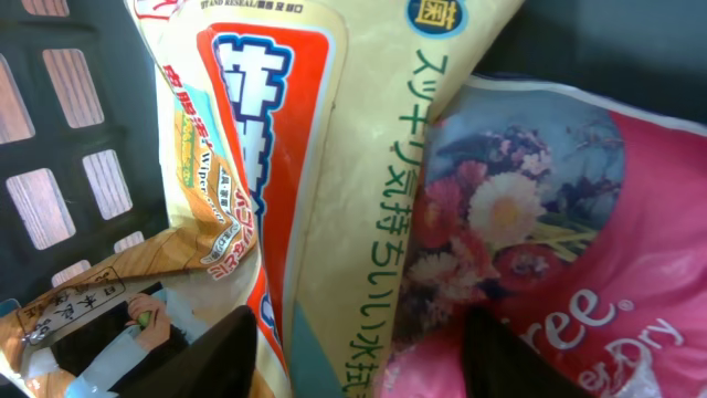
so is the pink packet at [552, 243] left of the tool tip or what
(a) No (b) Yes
a
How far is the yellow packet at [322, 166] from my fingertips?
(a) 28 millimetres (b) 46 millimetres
b
